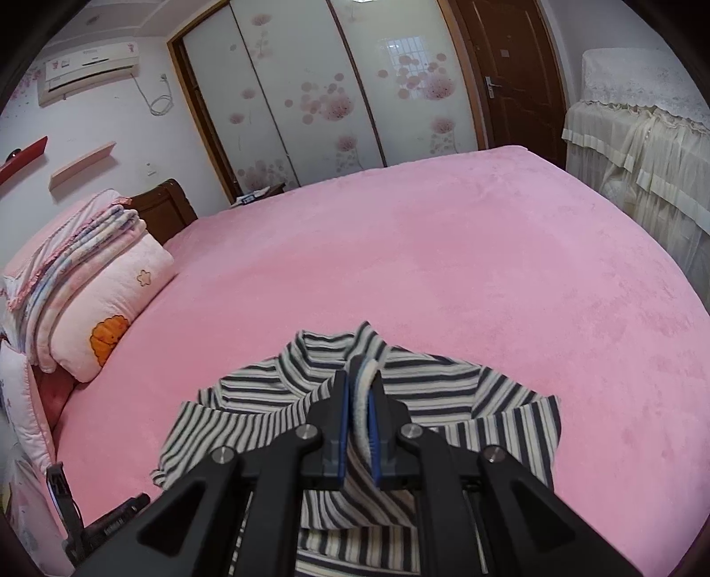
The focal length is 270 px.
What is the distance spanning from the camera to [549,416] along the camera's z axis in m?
0.193

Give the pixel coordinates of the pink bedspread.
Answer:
[444, 249]

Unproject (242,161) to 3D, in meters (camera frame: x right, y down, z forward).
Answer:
(-0.966, -1.236, 1.929)

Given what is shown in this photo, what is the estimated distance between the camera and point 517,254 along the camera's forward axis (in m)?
0.406

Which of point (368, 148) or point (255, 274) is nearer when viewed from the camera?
point (255, 274)

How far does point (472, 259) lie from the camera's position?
435 millimetres

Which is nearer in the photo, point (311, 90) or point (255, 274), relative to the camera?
point (255, 274)

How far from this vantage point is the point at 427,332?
1.134ft

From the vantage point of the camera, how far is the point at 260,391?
0.346 metres

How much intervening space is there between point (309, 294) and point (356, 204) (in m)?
0.469

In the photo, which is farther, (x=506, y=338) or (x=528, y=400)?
(x=506, y=338)

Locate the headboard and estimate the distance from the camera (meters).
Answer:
(162,209), 1.339 meters

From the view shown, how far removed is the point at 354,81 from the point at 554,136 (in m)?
1.910

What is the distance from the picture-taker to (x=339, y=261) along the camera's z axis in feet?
1.864

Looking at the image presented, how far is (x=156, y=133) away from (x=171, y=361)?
76.29 inches

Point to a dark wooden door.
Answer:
[506, 76]

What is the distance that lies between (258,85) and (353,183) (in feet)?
4.619

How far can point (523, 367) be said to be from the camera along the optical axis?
0.257 metres

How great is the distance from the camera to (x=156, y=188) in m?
1.287

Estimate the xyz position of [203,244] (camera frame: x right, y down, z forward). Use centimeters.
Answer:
(-74.7, -30.6, 114.8)

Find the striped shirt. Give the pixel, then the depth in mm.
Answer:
(421, 385), 279 mm
